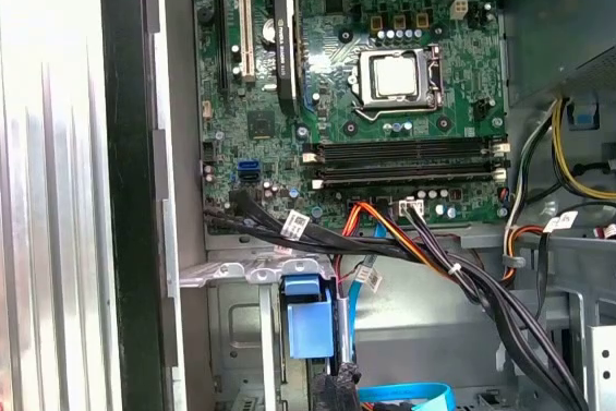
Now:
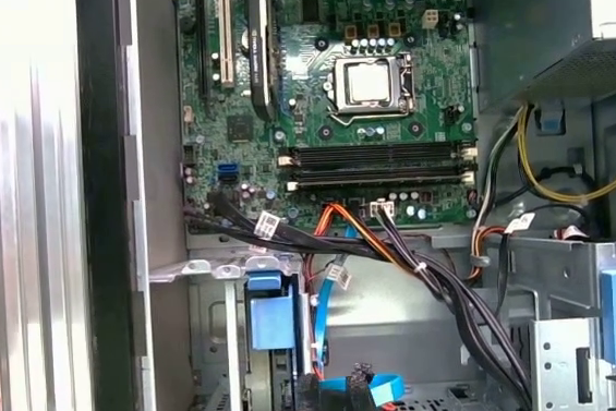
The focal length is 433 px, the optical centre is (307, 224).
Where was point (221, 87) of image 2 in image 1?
[242, 81]
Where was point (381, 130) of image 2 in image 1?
[408, 125]
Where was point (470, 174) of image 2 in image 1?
[502, 171]
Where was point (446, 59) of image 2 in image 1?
[475, 51]
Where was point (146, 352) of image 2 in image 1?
[177, 362]
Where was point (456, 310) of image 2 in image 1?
[495, 314]
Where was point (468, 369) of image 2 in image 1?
[501, 374]
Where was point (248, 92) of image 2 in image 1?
[270, 86]
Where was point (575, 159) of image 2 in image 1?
[609, 155]
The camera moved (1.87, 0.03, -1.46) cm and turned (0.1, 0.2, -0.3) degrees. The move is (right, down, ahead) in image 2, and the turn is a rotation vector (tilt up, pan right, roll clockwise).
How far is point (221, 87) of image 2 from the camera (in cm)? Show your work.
In image 1: (242, 81)
Lens distortion: small
With the camera's turn undone = (242, 81) rotated by (-0.1, -0.2, 0.3) degrees = (241, 81)
Shift in x = 241 - 221 = 20 px
Pixels from centre = 241 - 307 = -66 px
Depth = (focal length · move right - pixels from centre · move ahead) / shift = (433 · 1.87 - (-66) · (-1.46)) / 20 = (809.71 - 96.36) / 20 = 713.35 / 20 = 35.7 cm
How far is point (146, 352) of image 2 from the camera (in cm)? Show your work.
In image 1: (177, 362)
Lens distortion: small
With the camera's turn undone = (177, 362) rotated by (-0.1, -0.2, 0.3) degrees = (175, 362)
Shift in x = 175 - 146 = 29 px
Pixels from centre = 175 - 307 = -132 px
Depth = (focal length · move right - pixels from centre · move ahead) / shift = (433 · 1.87 - (-132) · (-1.46)) / 29 = (809.71 - 192.72) / 29 = 616.99 / 29 = 21.3 cm
